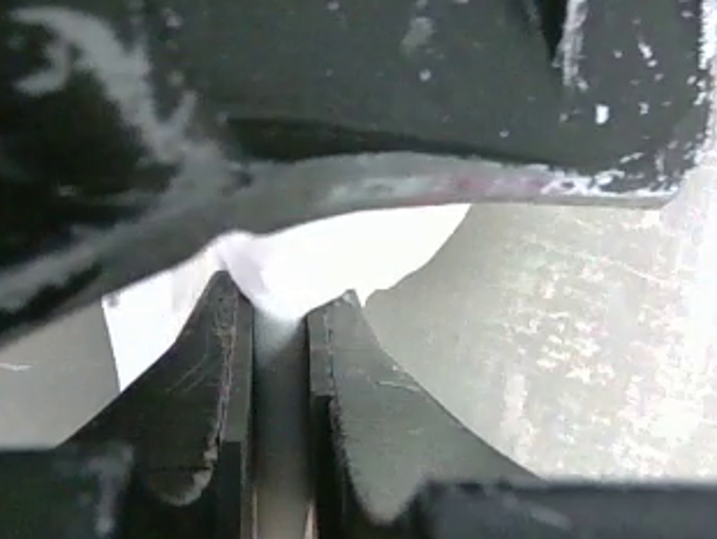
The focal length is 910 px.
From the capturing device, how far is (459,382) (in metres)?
0.160

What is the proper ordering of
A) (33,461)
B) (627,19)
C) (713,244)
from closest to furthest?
(33,461), (627,19), (713,244)

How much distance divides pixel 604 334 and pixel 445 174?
3.92 inches

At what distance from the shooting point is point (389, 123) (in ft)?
0.209

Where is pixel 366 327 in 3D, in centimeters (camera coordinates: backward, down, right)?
(-11.6, 0.7, 0.1)

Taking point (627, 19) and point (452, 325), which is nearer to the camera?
point (627, 19)

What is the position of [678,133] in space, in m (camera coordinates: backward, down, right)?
(-0.095, -0.014, 0.033)

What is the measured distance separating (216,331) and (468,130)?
0.178 feet

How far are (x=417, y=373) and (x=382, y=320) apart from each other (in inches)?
0.43

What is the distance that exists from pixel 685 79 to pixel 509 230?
66 mm

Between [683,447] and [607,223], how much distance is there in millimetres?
39

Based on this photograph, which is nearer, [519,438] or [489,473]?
[489,473]

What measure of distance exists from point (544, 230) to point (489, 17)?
0.303 feet

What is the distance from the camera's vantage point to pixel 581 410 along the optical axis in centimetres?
15.9

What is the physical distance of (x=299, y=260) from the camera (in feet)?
0.423

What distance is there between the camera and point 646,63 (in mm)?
87

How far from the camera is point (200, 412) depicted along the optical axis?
89 millimetres

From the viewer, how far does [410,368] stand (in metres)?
0.160

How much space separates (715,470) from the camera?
3.6cm

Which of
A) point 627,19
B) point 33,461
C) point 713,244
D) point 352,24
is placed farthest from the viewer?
point 713,244

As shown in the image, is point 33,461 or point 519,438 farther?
point 519,438

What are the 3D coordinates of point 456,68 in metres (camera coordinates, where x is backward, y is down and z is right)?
(-0.067, -0.015, 0.007)

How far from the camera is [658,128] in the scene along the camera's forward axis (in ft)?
0.302
